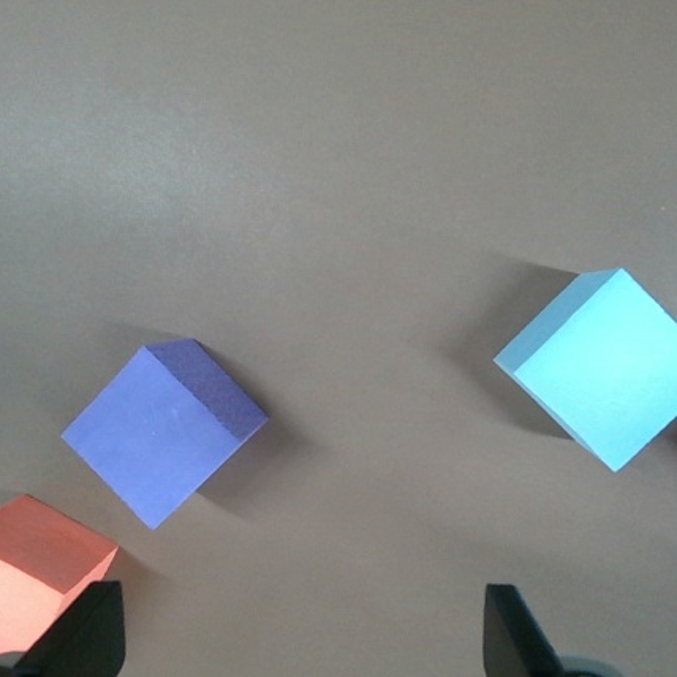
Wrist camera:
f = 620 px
(1) From the purple block at 170,419 to the light blue block at 606,359: what is the 3D move in camera-relative left/right, up/down and forward/back? In mm, please. Positive means left and down and forward.
Solution: -183, -26, -25
(2) The light blue block at 606,359 doesn't move. Which direction in the frame, up or down, does the orange block at 18,565 have to travel to reach it?
Solution: up
(3) Which side of the purple block at 170,419 is the orange block at 18,565 on in the image, left or right?
Solution: left
(4) Does the gripper overshoot the orange block at 18,565 with its fingertips when it advances 90 mm in its pointing direction? Write 1 for yes and 0 for no.
Solution: 0
